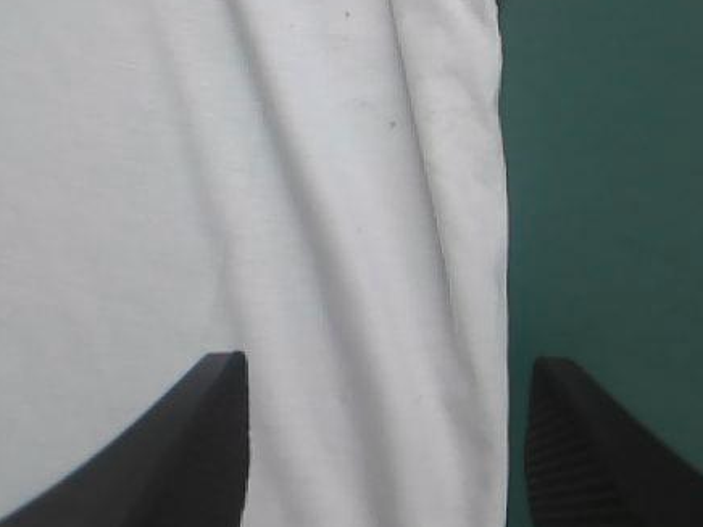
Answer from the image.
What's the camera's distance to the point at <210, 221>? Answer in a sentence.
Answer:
The distance between the lens and the point at <210, 221> is 34.8 cm.
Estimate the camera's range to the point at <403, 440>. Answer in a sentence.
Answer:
In this image, the depth of the point at <403, 440> is roughly 31.9 cm.
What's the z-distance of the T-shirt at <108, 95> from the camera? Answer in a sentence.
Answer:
The T-shirt at <108, 95> has a depth from the camera of 35.6 cm.
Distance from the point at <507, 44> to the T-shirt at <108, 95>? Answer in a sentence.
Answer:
The real-world distance between the T-shirt at <108, 95> and the point at <507, 44> is approximately 17.7 cm.
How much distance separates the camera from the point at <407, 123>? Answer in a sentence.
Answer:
Along the camera's viewing axis, the point at <407, 123> is 33.8 cm out.
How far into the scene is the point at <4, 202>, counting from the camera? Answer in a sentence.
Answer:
Relative to the camera, the point at <4, 202> sits at a depth of 36.5 cm.
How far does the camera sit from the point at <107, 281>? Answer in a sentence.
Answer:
The point at <107, 281> sits 35.6 cm from the camera.
